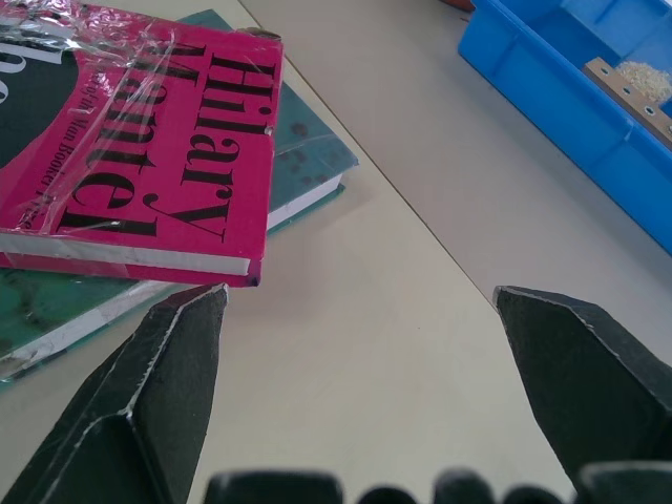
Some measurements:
Q1. Please identify which of the spot at x=473, y=135 and the spot at x=112, y=422 is nearest the camera.
A1. spot at x=112, y=422

Q2. Please identify which of the spot at x=194, y=329 and the spot at x=23, y=23 is nearest the camera.
A2. spot at x=194, y=329

Q3. Please identify which of the spot at x=644, y=256 and the spot at x=334, y=359 is nearest the camera.
A3. spot at x=334, y=359

Q4. What's the range from the camera to the spot at x=534, y=185? (Unit: centimetres) Just the number.
A4. 34.5

Q5. Work out how far the spot at x=644, y=256 is from the spot at x=534, y=185. (Unit: centimetres) Just the number.
A5. 10.6

Q6. Give me the direct distance from the spot at x=112, y=422 to the spot at x=473, y=135. (Unit: centimetres) Just the number.
A6. 35.4

